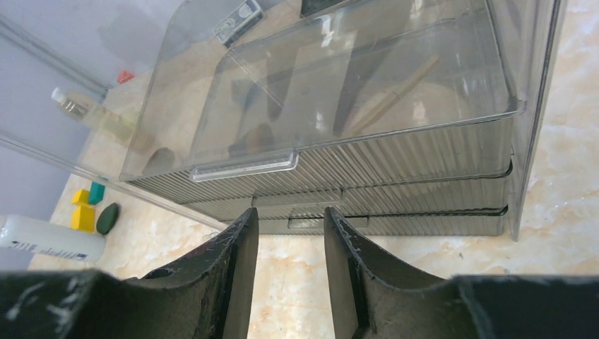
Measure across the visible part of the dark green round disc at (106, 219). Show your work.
True size ≈ 5.4 cm
Edge pixels: (100, 233), (115, 203)
Size in the image = sqrt((115 - 100)^2 + (233 - 203)^2) = 34 px
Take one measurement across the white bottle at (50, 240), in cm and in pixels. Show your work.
True size ≈ 4.2 cm
Edge pixels: (48, 254), (53, 224)
Size in the image = sqrt((53 - 48)^2 + (254 - 224)^2) = 30 px
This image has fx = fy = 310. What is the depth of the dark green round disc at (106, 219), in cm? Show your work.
Depth = focal length * true size / size in the image = 310 * 5.4 / 34 = 49.2 cm
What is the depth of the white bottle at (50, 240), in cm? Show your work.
Depth = focal length * true size / size in the image = 310 * 4.2 / 30 = 43.4 cm
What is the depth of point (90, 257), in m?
0.472
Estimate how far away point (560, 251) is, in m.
0.202
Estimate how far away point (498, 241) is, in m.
0.223
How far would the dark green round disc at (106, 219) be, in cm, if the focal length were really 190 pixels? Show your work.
Depth = focal length * true size / size in the image = 190 * 5.4 / 34 = 30.2 cm
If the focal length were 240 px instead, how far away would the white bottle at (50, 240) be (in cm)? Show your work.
Depth = focal length * true size / size in the image = 240 * 4.2 / 30 = 33.6 cm
